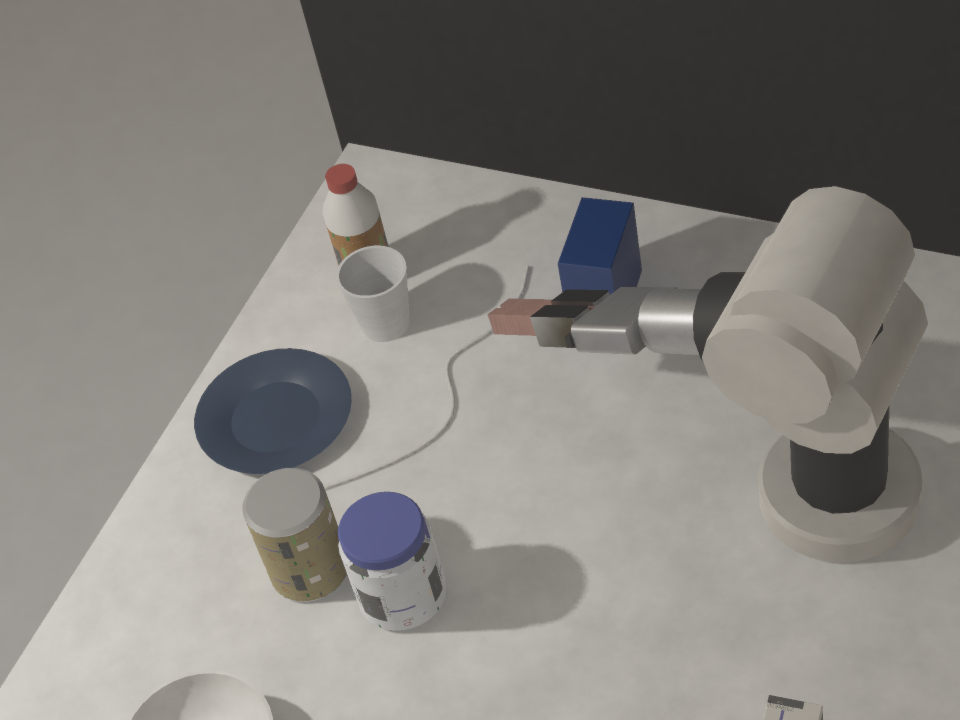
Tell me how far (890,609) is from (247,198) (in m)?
1.745

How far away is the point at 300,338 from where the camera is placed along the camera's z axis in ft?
6.131

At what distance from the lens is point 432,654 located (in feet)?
5.251

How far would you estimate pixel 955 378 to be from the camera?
171.0cm

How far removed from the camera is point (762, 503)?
162.1 cm

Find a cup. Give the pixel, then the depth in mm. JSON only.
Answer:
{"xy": [376, 291], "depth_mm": 1862}

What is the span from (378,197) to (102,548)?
500mm

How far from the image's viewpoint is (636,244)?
1.819 m

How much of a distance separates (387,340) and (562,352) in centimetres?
17.9

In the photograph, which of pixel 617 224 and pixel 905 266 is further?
pixel 617 224

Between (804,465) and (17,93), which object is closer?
(804,465)

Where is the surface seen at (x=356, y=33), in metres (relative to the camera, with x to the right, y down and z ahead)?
(-0.128, -0.339, 1.911)

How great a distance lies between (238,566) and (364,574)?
18.6cm

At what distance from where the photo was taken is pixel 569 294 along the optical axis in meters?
1.644

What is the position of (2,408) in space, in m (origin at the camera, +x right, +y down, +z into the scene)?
(-0.738, 0.075, 2.841)

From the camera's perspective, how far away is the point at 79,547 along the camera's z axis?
2641mm

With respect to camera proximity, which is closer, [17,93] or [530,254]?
[530,254]

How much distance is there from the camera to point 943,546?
159.4 cm
